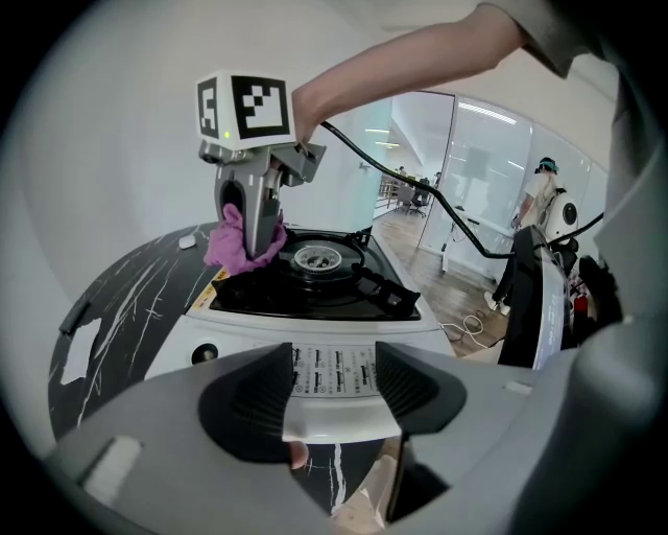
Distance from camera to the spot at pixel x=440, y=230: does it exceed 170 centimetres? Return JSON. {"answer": true}
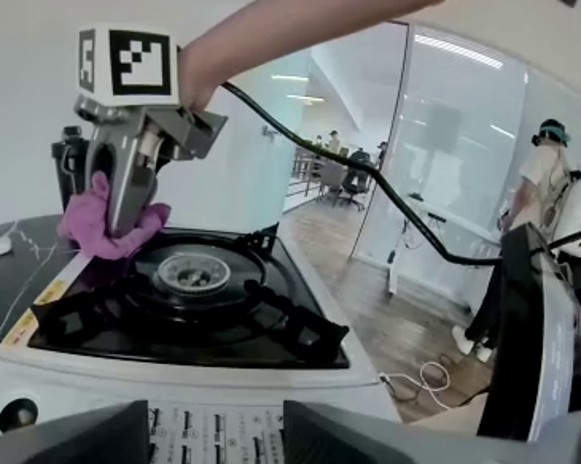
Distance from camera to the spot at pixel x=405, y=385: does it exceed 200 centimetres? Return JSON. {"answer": false}
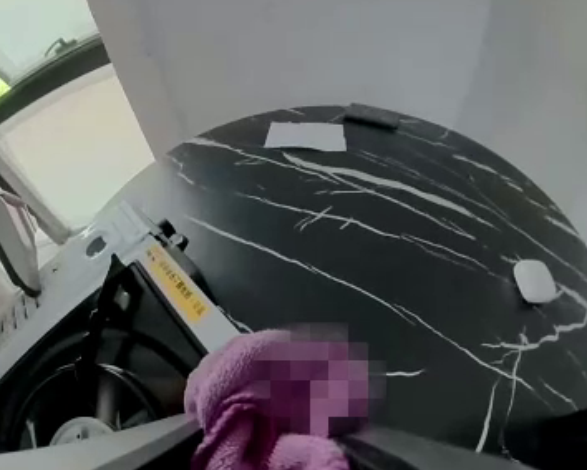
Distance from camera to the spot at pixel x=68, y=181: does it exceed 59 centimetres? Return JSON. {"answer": true}
